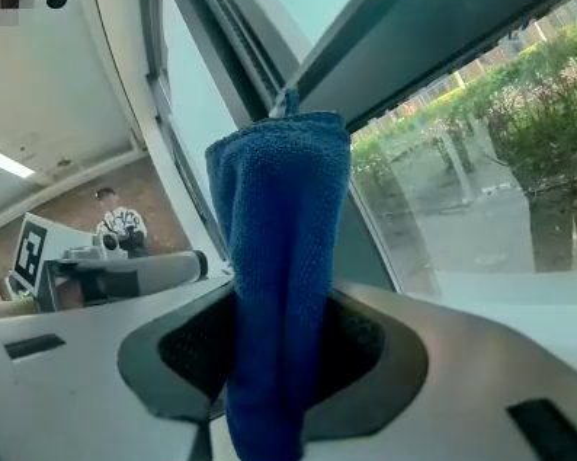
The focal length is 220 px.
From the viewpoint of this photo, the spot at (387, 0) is 11.8 centimeters away.
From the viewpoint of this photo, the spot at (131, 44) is 109.5 centimeters away.
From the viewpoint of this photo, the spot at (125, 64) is 127.1 centimeters away.
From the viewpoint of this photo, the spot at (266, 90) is 30.7 centimeters away.
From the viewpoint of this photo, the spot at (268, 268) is 8.3 centimeters away.
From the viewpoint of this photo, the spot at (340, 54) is 19.3 centimeters away.
